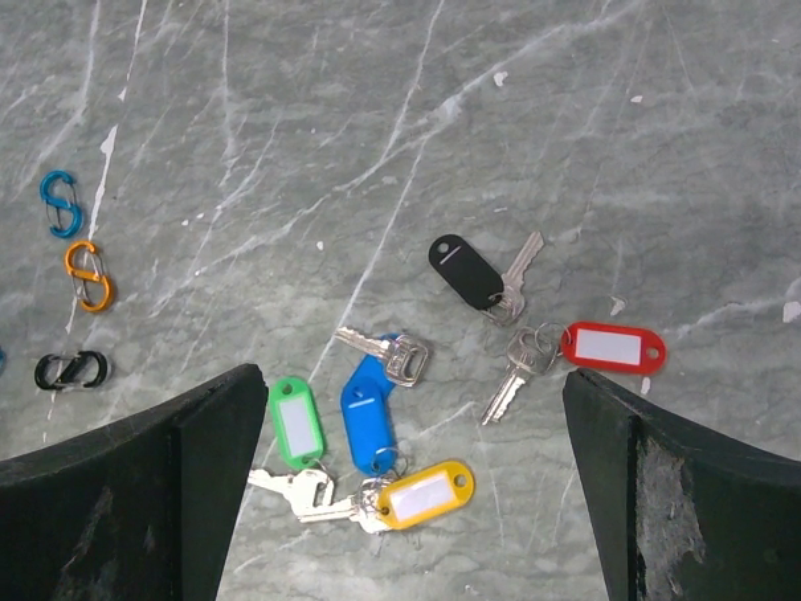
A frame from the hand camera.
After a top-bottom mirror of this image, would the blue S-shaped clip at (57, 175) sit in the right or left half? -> left
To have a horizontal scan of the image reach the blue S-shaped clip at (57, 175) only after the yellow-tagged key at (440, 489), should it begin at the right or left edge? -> right
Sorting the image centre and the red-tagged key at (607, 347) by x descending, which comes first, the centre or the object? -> the object
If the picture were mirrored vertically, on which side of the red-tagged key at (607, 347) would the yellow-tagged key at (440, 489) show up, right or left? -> left
